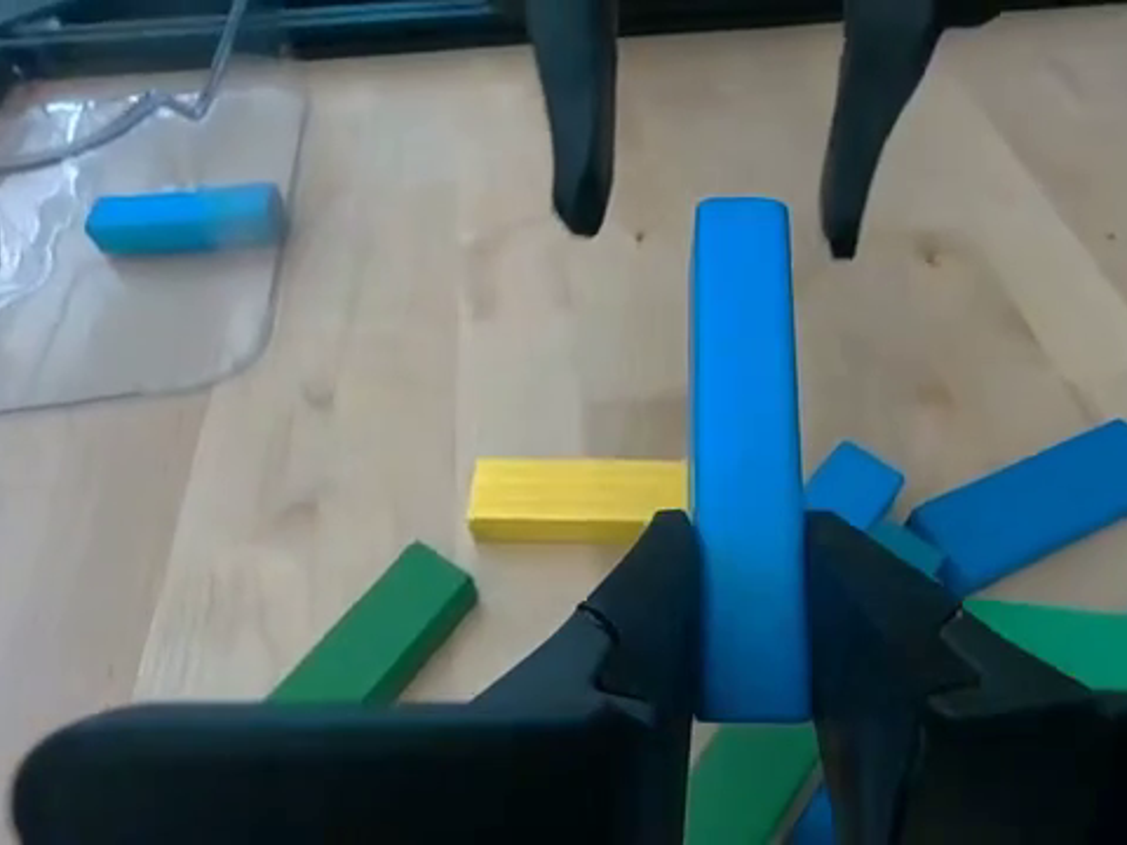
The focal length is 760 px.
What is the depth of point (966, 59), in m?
0.450
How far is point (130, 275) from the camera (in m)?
0.330
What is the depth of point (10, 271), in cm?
33.1
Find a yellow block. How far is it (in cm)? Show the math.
Position in the image: (545, 501)
Edge pixels: (576, 540), (578, 458)
Apparent span = sqrt((578 - 576)^2 + (540 - 458)^2) = 82 px
Physical span: about 2.7 cm
Distance = focal length * physical span / apparent span = 760 * 2.7 / 82 = 25.0 cm
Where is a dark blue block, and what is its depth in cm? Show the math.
Position in the image: (853, 482)
Edge pixels: (818, 469), (891, 506)
Apparent span = sqrt((891 - 818)^2 + (506 - 469)^2) = 82 px
Physical span: about 2.6 cm
Distance = focal length * physical span / apparent span = 760 * 2.6 / 82 = 24.1 cm
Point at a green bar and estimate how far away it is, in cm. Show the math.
Position in the image: (362, 665)
Edge pixels: (343, 615), (410, 677)
Apparent span = sqrt((410 - 343)^2 + (677 - 615)^2) = 91 px
Physical span: about 2.7 cm
Distance = focal length * physical span / apparent span = 760 * 2.7 / 91 = 22.5 cm
